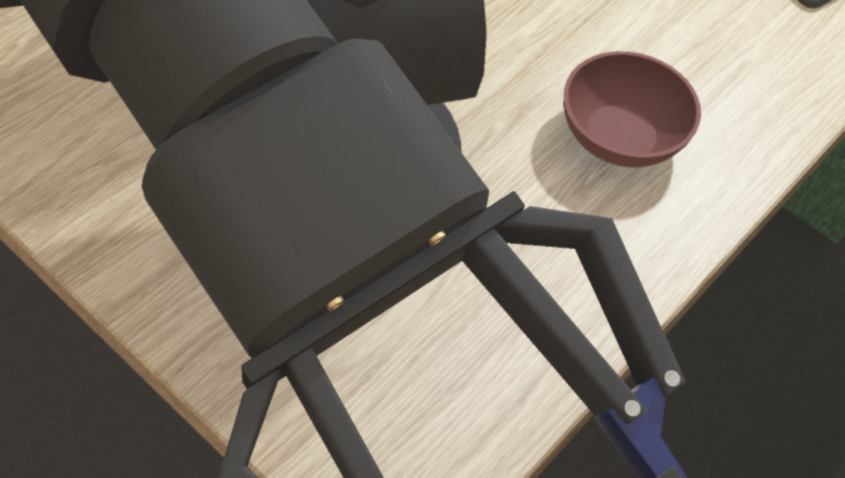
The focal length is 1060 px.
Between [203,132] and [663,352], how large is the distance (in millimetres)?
142

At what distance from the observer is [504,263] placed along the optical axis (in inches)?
11.83

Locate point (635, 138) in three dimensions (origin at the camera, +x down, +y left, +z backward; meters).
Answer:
(-0.065, -0.139, -0.691)

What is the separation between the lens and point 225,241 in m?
0.280

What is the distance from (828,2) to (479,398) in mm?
423

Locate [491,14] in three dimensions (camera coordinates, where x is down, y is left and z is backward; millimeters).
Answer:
(-160, -49, -750)

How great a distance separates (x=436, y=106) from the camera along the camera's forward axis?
2.144ft

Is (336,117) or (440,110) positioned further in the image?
(440,110)

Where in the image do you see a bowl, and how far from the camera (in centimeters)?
(631,109), 70.5 centimeters

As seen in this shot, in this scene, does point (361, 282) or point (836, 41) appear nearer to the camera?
point (361, 282)

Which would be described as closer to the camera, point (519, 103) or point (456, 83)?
point (456, 83)

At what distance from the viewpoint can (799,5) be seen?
779 millimetres

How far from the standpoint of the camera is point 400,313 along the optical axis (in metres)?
0.611

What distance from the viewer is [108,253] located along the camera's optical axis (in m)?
0.619

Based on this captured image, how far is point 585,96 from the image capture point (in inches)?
27.46

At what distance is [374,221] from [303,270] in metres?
0.024

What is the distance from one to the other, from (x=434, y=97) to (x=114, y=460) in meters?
0.996

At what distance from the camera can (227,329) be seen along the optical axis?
1.959ft
